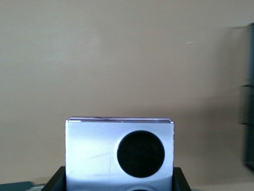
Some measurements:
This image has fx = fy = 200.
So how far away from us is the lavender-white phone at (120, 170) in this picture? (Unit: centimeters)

Roughly 13.2 centimeters from the viewpoint.

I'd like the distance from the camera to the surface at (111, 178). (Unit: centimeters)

Approximately 13.2 centimeters.

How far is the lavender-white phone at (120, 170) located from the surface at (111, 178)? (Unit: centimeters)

Estimated: 0.8 centimeters.

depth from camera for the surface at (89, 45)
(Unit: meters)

Maybe 0.422 meters.

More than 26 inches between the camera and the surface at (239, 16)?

No.

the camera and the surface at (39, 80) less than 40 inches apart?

Yes.

